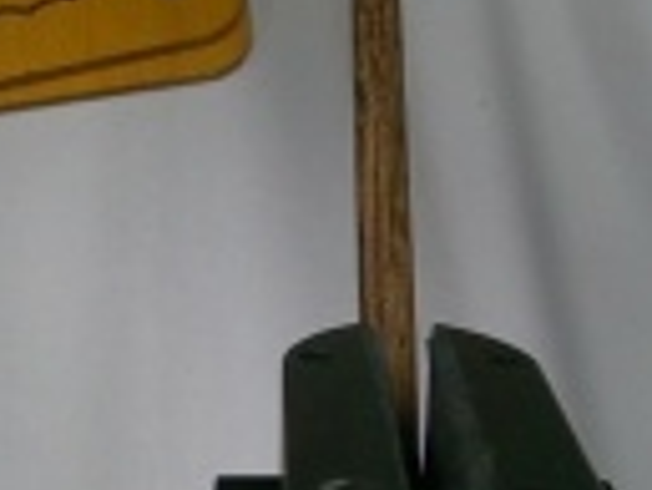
Query: I need to know which is nearer the camera, point (447, 452) or the stick @ (376, 53).
Result: point (447, 452)
Query: Has point (442, 224) got more than 54 centimetres of space between it and the camera? Return a boolean.
Result: False
Query: Estimate depth: point (507, 416). Report lengths in centimetres. No need to be exact. Digits only.
Result: 9
Query: How far apart, point to point, are the stick @ (376, 53) and point (507, 416), in centimetres? No need to be exact. Digits only.
Result: 6
